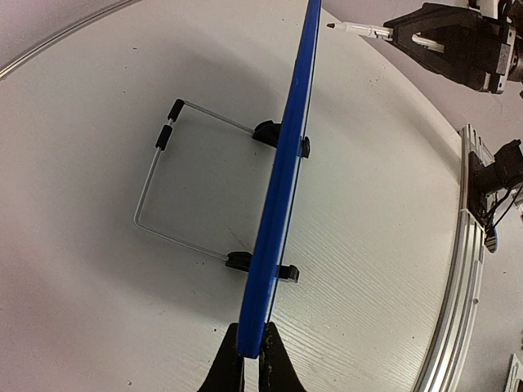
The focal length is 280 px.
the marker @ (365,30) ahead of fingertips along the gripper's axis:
0.138 meters
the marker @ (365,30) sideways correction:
0.079 meters to the right
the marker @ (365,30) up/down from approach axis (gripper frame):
0.120 meters up
